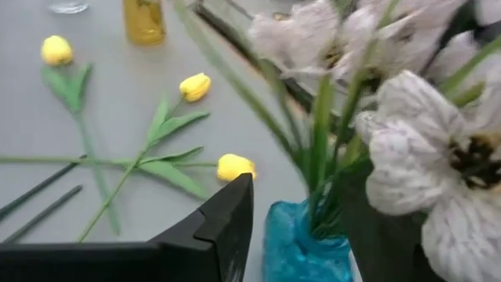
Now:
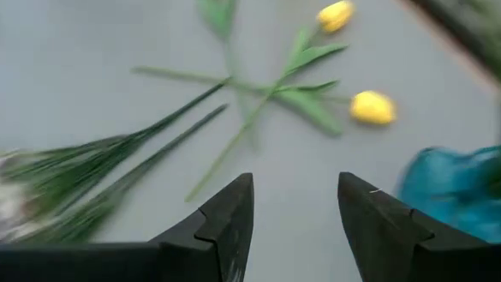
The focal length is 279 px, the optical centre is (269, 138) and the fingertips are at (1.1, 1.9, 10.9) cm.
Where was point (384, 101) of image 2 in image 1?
[247, 161]
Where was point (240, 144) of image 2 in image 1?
[100, 223]
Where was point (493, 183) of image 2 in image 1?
[314, 228]
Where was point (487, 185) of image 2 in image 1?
[311, 231]
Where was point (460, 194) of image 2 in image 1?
[298, 240]
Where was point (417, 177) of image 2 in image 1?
[271, 229]
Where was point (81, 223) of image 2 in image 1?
out of view
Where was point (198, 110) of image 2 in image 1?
[48, 193]
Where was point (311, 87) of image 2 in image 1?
[176, 156]
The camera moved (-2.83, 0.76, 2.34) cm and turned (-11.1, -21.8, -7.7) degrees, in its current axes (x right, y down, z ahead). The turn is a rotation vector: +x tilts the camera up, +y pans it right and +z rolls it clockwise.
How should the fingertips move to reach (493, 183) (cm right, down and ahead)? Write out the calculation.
In image 1: (314, 228)
Lens distortion: small
Corrected for the turn = (314, 228) rotated by (11.1, 21.8, 7.7) degrees = (420, 192)
Parallax in x = 420 - 493 = -73 px
Pixels from centre = 420 - 269 = 151 px
Depth = (focal length * move right - pixels from centre * move ahead) / parallax = (279 * (-2.83) - 151 * 2.34) / (-73) = (-789.57 - 353.34) / (-73) = -1142.91 / (-73) = 15.7 cm
Right of the camera ~ 12.8 cm
Down from the camera ~ 2.5 cm
From the fingertips = (right, down, depth) - fingertips = (12.8, 2.5, 15.7) - (1.1, 1.9, 10.9) = (11.7, 0.6, 4.8) cm
Between the fingers? no
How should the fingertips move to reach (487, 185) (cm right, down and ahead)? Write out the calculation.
In image 1: (311, 231)
Lens distortion: small
Corrected for the turn = (311, 231) rotated by (11.1, 21.8, 7.7) degrees = (416, 194)
Parallax in x = 416 - 487 = -71 px
Pixels from centre = 416 - 269 = 147 px
Depth = (focal length * move right - pixels from centre * move ahead) / parallax = (279 * (-2.83) - 147 * 2.34) / (-71) = (-789.57 - 343.98) / (-71) = -1133.55 / (-71) = 16.0 cm
Right of the camera ~ 12.7 cm
Down from the camera ~ 2.7 cm
From the fingertips = (right, down, depth) - fingertips = (12.7, 2.7, 16.0) - (1.1, 1.9, 10.9) = (11.6, 0.8, 5.1) cm
Between the fingers? no
